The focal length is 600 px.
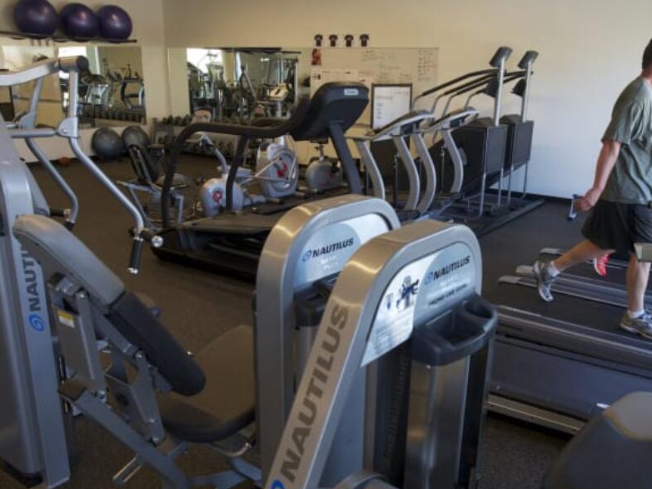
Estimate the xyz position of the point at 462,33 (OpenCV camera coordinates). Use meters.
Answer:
(1.64, -2.51, 7.23)

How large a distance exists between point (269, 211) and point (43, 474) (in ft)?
10.6

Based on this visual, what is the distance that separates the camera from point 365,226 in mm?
1534

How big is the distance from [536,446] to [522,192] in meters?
5.18

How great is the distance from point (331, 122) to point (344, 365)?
2.47 meters

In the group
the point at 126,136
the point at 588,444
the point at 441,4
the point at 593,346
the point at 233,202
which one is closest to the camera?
the point at 588,444

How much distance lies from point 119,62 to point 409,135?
274 inches

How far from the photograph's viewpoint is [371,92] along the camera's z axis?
7664mm

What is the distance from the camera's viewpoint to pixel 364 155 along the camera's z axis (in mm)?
4680

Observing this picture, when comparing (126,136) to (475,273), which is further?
(126,136)

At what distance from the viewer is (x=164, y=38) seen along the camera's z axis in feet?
34.9

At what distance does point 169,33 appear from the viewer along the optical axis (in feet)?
34.6

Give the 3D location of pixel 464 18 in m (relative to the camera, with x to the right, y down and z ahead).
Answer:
(1.64, -2.67, 7.17)

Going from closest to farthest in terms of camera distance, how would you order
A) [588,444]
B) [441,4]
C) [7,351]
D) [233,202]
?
[588,444] → [7,351] → [233,202] → [441,4]

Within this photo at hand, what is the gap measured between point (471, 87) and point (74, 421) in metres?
5.18

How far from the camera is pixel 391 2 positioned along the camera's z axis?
25.4 feet

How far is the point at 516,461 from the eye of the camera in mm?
2328

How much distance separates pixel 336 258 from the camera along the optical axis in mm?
1459

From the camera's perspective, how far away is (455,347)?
116cm

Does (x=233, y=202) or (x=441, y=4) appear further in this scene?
(x=441, y=4)

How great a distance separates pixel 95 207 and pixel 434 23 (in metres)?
4.50

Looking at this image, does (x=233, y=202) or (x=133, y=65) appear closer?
(x=233, y=202)

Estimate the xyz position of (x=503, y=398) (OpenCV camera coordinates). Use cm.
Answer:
(81, 70, 265)
